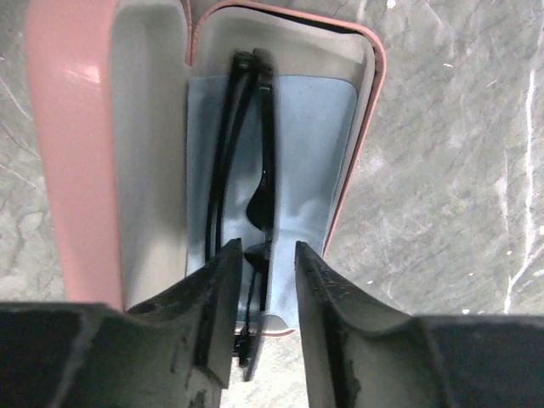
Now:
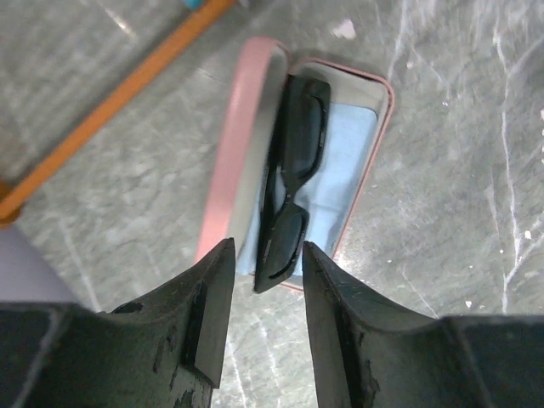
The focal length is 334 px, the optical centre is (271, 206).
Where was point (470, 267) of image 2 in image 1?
[470, 274]
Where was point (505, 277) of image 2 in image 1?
[510, 279]
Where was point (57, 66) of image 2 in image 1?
out of view
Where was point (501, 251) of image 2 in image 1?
[508, 252]
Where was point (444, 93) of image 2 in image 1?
[447, 48]
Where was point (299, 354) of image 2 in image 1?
[268, 388]
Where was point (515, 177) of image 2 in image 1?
[537, 162]
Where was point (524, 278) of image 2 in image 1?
[533, 277]
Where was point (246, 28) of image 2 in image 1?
out of view
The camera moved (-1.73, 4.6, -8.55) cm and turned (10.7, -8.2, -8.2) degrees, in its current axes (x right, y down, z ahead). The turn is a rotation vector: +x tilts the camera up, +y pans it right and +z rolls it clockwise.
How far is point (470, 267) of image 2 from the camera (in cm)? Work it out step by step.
Same point in image 1: (470, 274)
Lens distortion: small
Without the rotation = (470, 274) rotated by (-10.7, 8.2, 8.2) degrees = (540, 391)
Parallax in y = 391 - 267 = 124 px
Pixels from centre = 391 - 206 = 185 px
Depth = (focal length * move down - pixels from centre * move ahead) / parallax = (334 * 4.6 - 185 * (-8.55)) / 124 = (1536.4 - (-1581.75)) / 124 = 3118.15 / 124 = 25.1 cm
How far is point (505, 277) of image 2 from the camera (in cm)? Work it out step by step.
Same point in image 1: (510, 279)
Lens distortion: small
Without the rotation = (510, 279) rotated by (-10.7, 8.2, 8.2) degrees = (593, 408)
Parallax in y = 408 - 277 = 131 px
Pixels from centre = 408 - 206 = 202 px
Depth = (focal length * move down - pixels from centre * move ahead) / parallax = (334 * 4.6 - 202 * (-8.55)) / 131 = (1536.4 - (-1727.1)) / 131 = 3263.5 / 131 = 24.9 cm
